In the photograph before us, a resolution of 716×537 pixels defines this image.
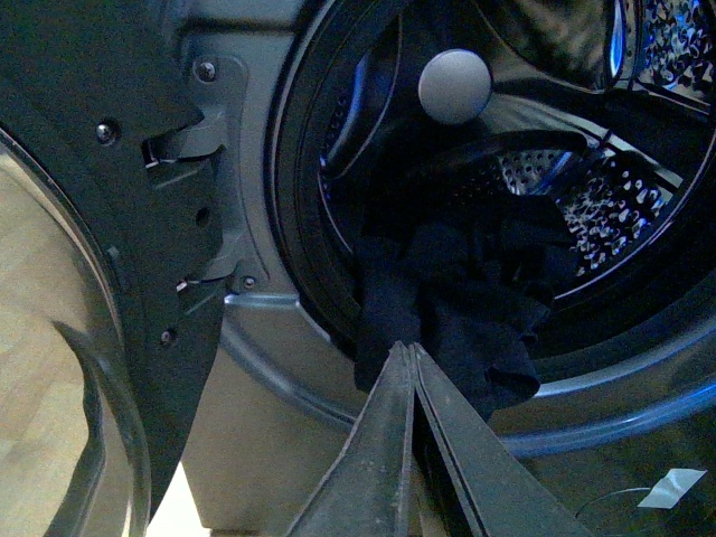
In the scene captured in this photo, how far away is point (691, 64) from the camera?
0.541 metres

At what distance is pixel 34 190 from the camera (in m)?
0.169

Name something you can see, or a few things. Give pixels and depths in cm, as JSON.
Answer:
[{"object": "open door", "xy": [101, 279], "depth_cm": 20.5}]

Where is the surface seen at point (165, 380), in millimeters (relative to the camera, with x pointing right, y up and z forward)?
(-116, -64, 267)

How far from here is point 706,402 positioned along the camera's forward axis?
40.5 centimetres

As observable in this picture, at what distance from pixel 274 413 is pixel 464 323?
19.2 centimetres

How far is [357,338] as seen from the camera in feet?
1.206

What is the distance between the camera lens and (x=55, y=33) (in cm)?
16.5

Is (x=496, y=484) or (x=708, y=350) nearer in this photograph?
(x=496, y=484)

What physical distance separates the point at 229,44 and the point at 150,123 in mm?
70

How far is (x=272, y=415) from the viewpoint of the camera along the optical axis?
0.415 metres

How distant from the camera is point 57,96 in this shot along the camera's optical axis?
0.170 metres

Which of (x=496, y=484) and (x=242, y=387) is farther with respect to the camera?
(x=242, y=387)

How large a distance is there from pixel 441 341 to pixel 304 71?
0.224m

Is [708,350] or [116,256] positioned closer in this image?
[116,256]

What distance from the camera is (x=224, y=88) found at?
25.7 centimetres

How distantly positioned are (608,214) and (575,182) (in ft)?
0.320

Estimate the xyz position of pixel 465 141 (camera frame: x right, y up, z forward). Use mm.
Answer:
(176, 217, 725)
